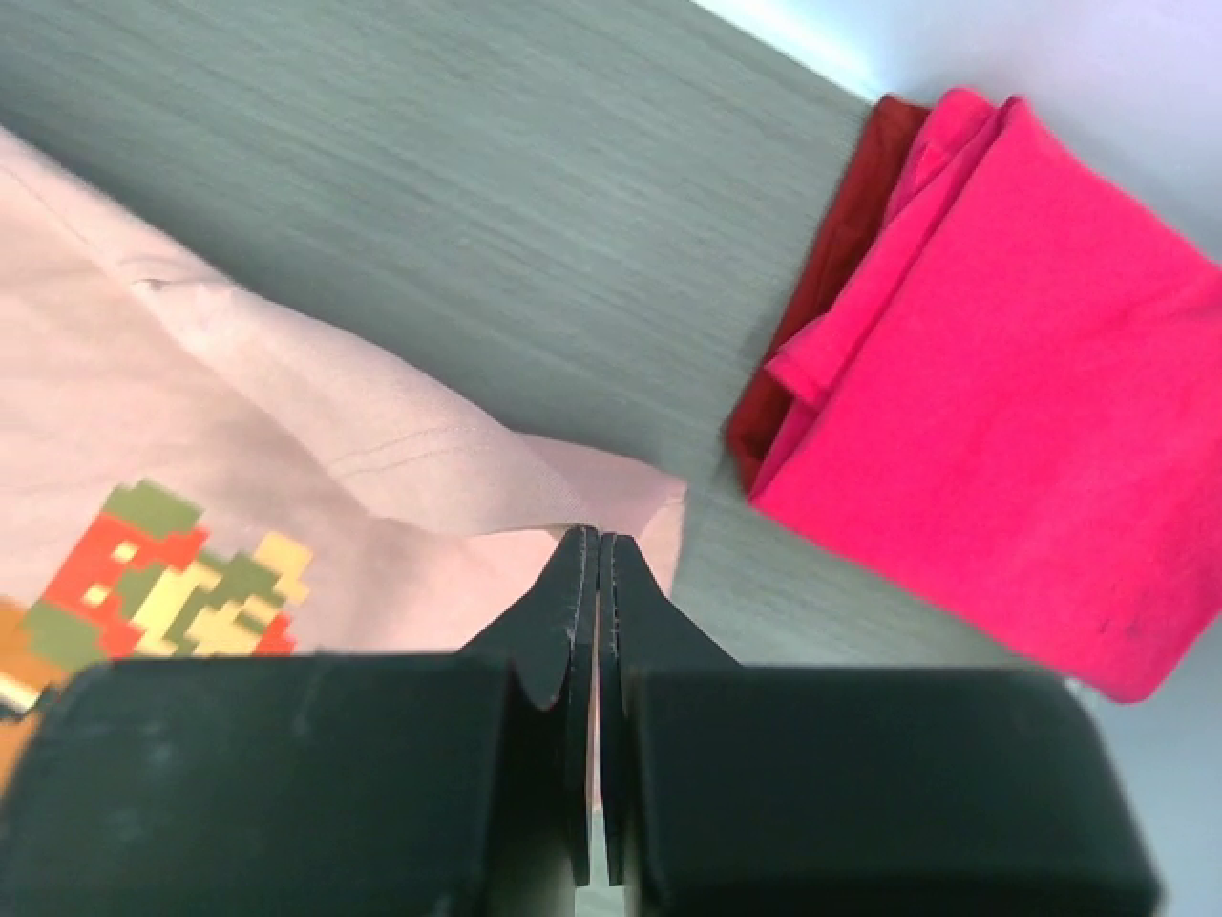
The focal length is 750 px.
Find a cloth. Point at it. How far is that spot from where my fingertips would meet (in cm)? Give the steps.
Where the fingertips would meet: at (599, 548), depth ≈ 14.9 cm
Cloth: at (999, 438), depth ≈ 33.3 cm
Forward = object depth - fingertip depth = 33.3 - 14.9 = 18.4 cm
Right of the fingertips ≈ 17.5 cm
Down from the fingertips ≈ -2.7 cm
Total distance = √(forward² + right² + down²) = √(18.4² + 17.5² + (-2.7)²) = 25.5 cm
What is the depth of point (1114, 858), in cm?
3.0
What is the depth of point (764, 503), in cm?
32.2
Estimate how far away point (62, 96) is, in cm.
31.8
